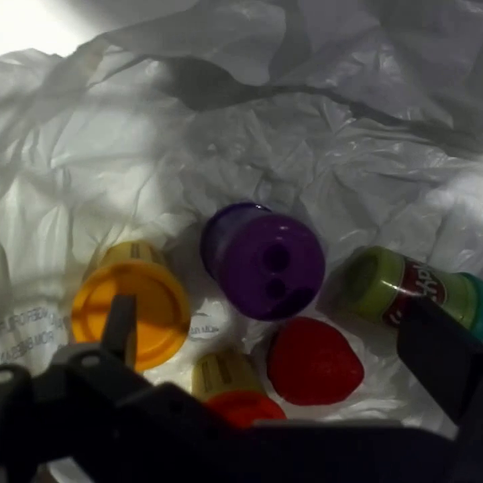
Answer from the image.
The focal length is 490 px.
[INFO] the purple container at [273, 264] aperture needed (centimeters): 4
[INFO] the red-orange lid at [247, 409] / the green Play-Doh tub at [366, 279] distance (centimeters): 9
[INFO] the orange-lidded tub at [165, 295] to the purple container at [273, 264] straight line (centimeters): 5
